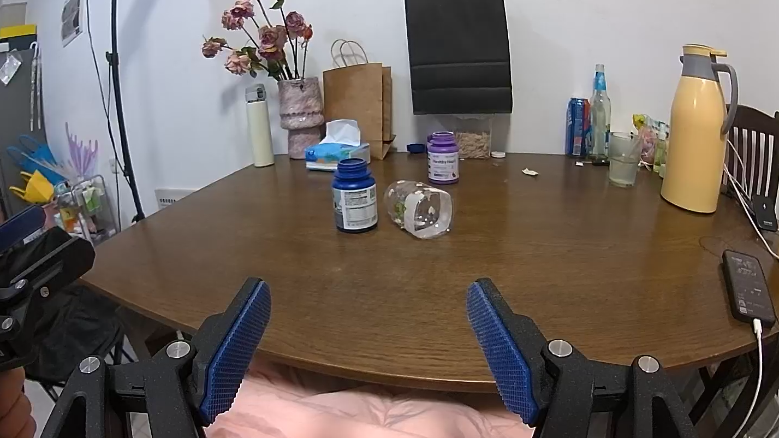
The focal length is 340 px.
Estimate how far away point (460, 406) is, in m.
0.23
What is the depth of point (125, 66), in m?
1.21
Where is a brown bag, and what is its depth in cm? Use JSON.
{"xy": [357, 90], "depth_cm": 89.9}
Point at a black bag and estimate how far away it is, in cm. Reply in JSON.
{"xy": [457, 29], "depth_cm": 72.2}
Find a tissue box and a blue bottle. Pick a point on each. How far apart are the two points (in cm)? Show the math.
Tissue box: pixel (321, 157), depth ≈ 80.2 cm
Blue bottle: pixel (354, 194), depth ≈ 45.7 cm
Offset in the image plane ≈ 12.7 cm
Depth offset = 80.2 − 45.7 = 34.5 cm
Total distance = √(offset in the image plane² + depth offset²) = √(12.7² + 34.5²) = 36.8 cm
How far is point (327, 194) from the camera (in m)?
0.66
